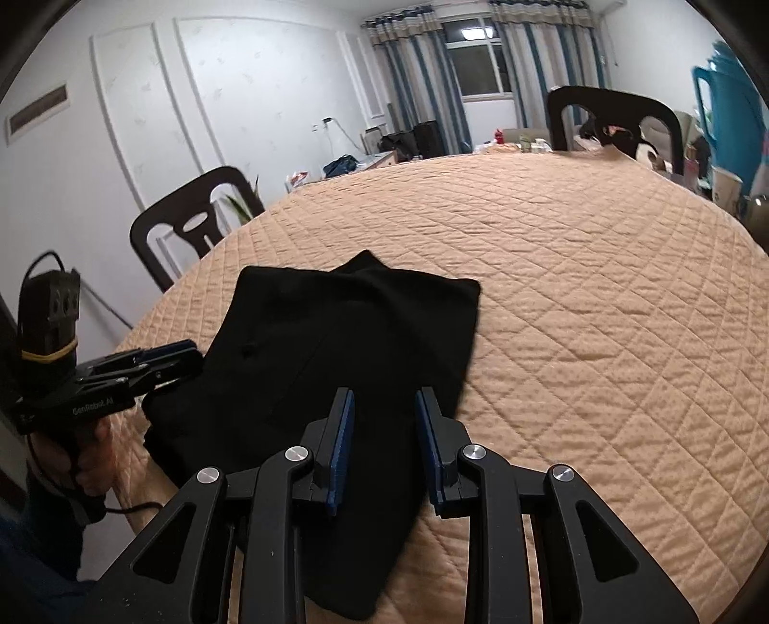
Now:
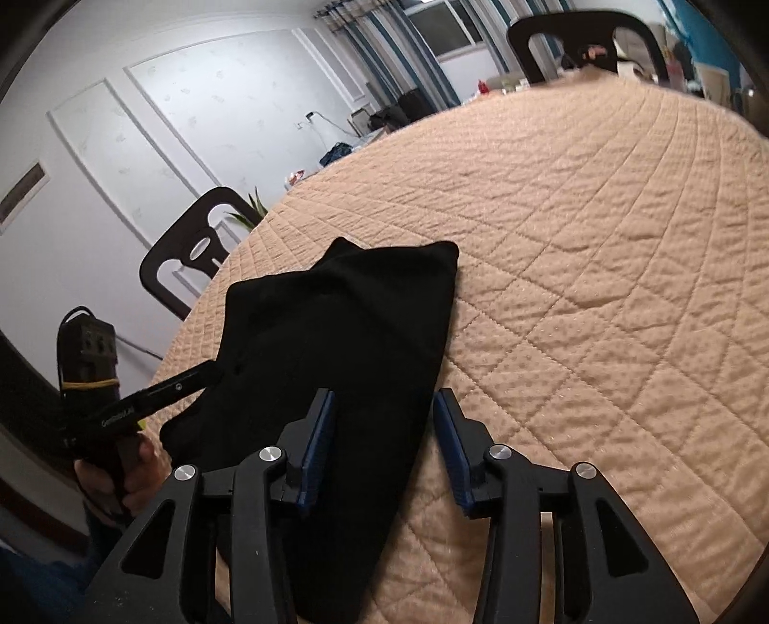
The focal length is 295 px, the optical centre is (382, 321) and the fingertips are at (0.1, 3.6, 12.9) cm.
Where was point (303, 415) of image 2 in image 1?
[326, 414]
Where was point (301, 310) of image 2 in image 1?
[329, 308]
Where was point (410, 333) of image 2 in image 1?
[439, 352]
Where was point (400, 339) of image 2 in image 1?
[430, 356]
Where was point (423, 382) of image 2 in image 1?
[447, 398]
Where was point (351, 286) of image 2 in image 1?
[386, 298]
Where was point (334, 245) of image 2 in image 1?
[360, 257]
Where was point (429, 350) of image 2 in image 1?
[456, 371]
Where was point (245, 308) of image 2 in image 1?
[260, 295]
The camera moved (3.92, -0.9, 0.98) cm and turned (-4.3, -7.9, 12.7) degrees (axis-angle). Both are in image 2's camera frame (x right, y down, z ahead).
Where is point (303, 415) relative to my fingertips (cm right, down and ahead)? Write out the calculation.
Same point in image 1: (326, 414)
Lens distortion: small
Without the rotation = (326, 414) rotated by (4.3, 7.9, -12.7) degrees = (386, 395)
Shift in x = 386 − 303 = 83 px
Pixels from centre = 386 − 382 = 4 px
Depth = (focal length × move right − pixels from centre × move ahead) ÷ shift = (295 × 3.92 − 4 × 0.98) ÷ 83 = (1156.4 − 3.92) ÷ 83 = 1152.48 ÷ 83 = 13.9 cm
Right of the camera ≈ -4.0 cm
Down from the camera ≈ 4.8 cm
Offset = (right, down, depth) − fingertips = (-4.0, 4.8, 13.9) − (0.1, 3.6, 12.9) = (-4.1, 1.2, 1.0) cm
If I closed now, would that point be between the fingertips? maybe
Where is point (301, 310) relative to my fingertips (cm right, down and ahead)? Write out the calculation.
Same point in image 1: (329, 308)
Lens distortion: small
Without the rotation = (329, 308) rotated by (4.3, 7.9, -12.7) degrees = (366, 294)
Shift in x = 366 − 301 = 65 px
Pixels from centre = 366 − 382 = -16 px
Depth = (focal length × move right − pixels from centre × move ahead) ÷ shift = (295 × 3.92 − (-16) × 0.98) ÷ 65 = (1156.4 − (-15.68)) ÷ 65 = 1172.08 ÷ 65 = 18.0 cm
Right of the camera ≈ -5.1 cm
Down from the camera ≈ -0.7 cm
Offset = (right, down, depth) − fingertips = (-5.1, -0.7, 18.0) − (0.1, 3.6, 12.9) = (-5.2, -4.3, 5.1) cm
If I closed now, would that point be between the fingertips? no
